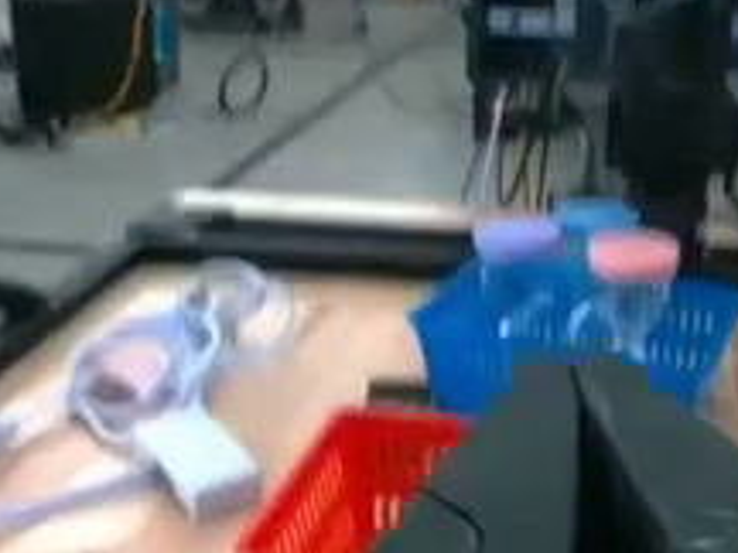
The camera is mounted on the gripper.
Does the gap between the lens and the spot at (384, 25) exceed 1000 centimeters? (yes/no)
No.
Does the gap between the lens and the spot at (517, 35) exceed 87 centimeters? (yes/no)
No.
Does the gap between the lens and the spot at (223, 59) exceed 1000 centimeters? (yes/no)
No.
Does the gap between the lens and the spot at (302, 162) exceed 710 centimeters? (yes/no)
No.
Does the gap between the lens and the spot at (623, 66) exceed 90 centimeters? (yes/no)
No.
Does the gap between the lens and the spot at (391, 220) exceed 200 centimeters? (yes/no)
No.
